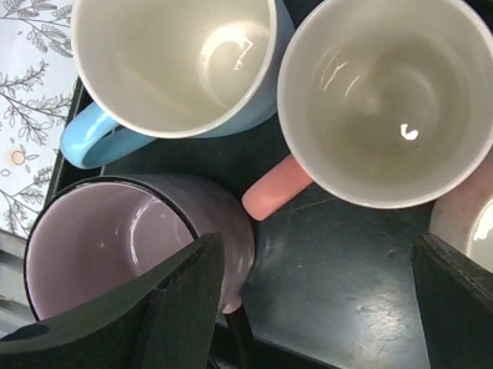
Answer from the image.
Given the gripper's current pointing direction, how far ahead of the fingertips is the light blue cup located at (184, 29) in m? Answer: 0.140
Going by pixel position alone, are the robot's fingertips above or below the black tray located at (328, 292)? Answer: above
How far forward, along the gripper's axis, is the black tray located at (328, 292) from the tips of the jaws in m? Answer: 0.055
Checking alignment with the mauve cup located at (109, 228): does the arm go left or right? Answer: left
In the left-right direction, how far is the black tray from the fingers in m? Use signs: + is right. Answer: +0.006
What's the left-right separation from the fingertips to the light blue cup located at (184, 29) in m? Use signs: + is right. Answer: -0.070
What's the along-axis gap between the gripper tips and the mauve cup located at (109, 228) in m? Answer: 0.067
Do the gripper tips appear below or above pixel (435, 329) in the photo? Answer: above
